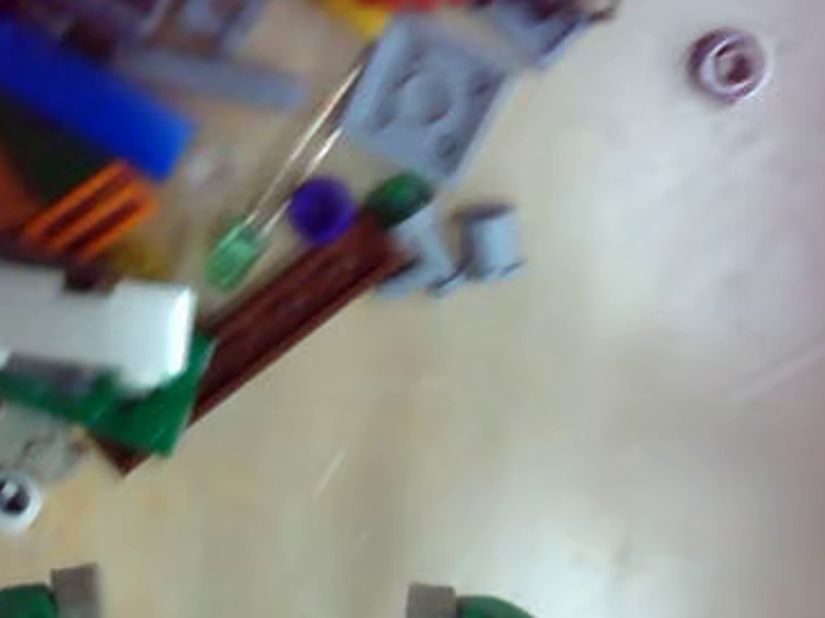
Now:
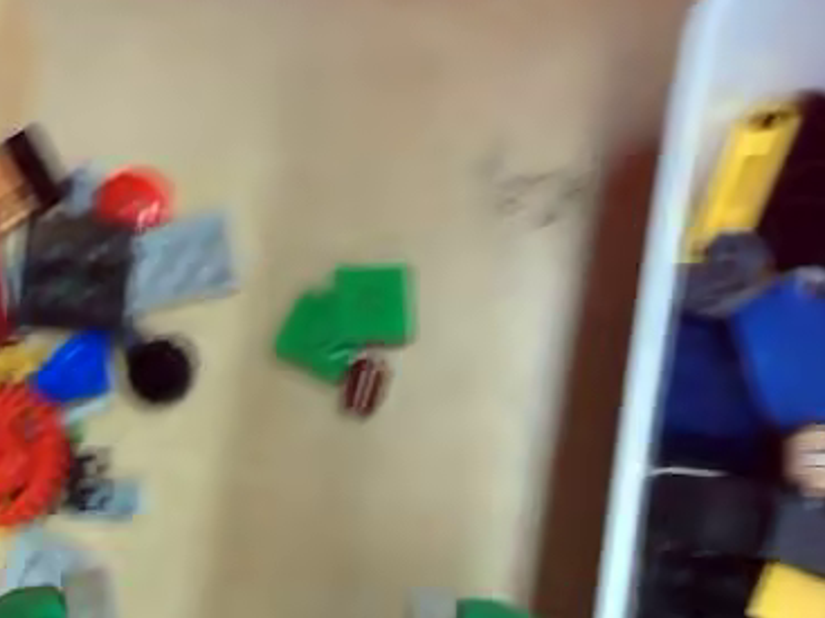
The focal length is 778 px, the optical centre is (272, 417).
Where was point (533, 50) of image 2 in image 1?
out of view
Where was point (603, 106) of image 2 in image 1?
out of view
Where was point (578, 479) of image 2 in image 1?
out of view
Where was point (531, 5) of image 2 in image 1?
out of view
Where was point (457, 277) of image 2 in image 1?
out of view
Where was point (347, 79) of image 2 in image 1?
out of view
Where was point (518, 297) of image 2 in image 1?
out of view
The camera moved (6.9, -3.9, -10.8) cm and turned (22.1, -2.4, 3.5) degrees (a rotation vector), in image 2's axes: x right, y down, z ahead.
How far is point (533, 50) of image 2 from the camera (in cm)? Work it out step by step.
In image 1: out of view, so can't triangulate
Depth by eye ≈ 23.0 cm
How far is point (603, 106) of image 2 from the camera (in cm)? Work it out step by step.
In image 1: out of view, so can't triangulate
Depth by eye ≈ 22.6 cm
